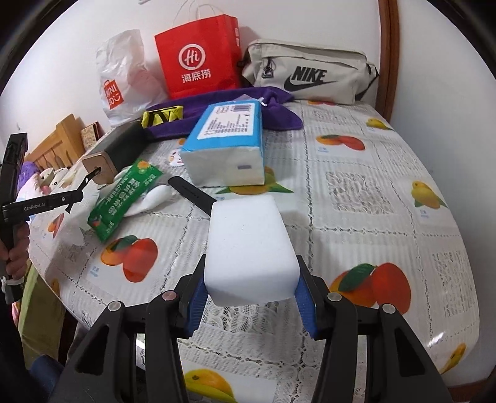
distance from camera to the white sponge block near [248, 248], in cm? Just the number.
10.4

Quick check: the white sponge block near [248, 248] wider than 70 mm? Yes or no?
no

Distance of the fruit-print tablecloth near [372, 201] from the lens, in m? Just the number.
0.191

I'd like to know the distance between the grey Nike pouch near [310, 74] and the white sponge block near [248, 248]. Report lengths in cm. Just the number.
49.1

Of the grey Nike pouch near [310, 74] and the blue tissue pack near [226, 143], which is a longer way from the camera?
grey Nike pouch

